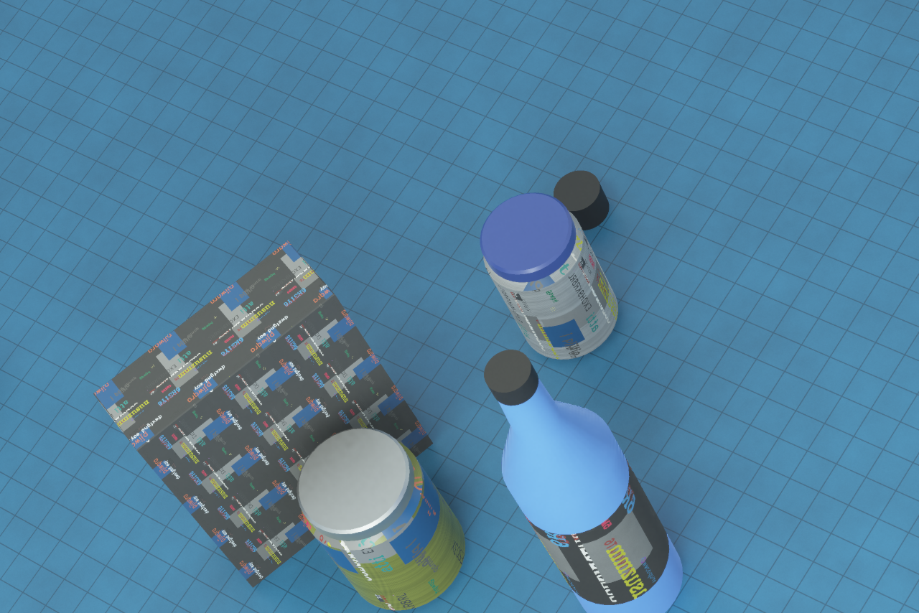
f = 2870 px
Q: Distance of the box at x=255, y=406 from the lens?
A: approx. 6.4 feet
Q: i need the depth for the bottle at x=581, y=497
A: approx. 6.0 feet
Q: For the log: distance between the jar at x=548, y=275 and the box at x=255, y=406?
A: approx. 0.8 feet
Q: How far off is the point at x=152, y=335 from the bottle at x=581, y=497?
A: approx. 1.7 feet
Q: Tell me if the jar at x=548, y=275 is beyond 3.3 feet from the camera.
A: yes
Q: Depth estimate for the point at x=525, y=212, please.
A: approx. 6.7 feet
Q: Who's farther from the camera here, the point at x=817, y=536 or the point at x=36, y=1?
A: the point at x=36, y=1
